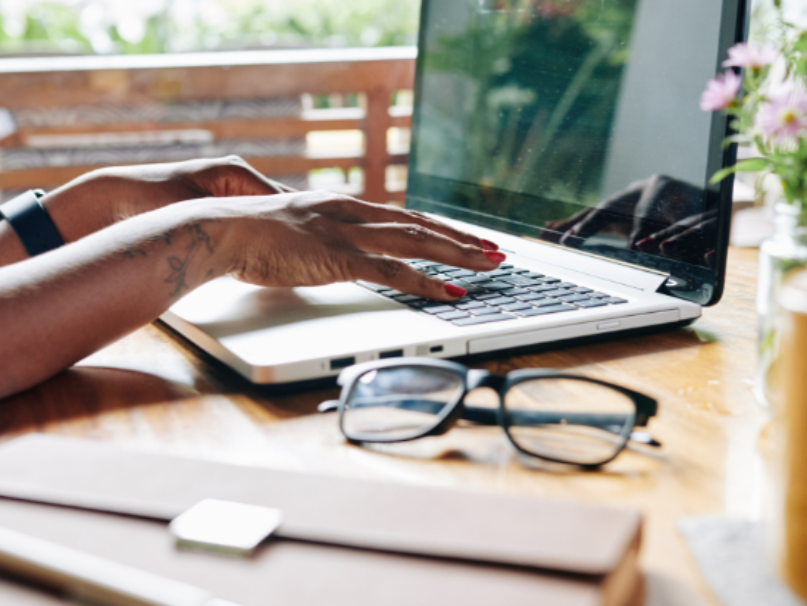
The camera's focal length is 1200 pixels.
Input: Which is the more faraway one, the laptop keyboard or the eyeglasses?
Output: The laptop keyboard is the more distant one.
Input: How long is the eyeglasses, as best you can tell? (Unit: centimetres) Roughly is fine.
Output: About 14 centimeters, I think.
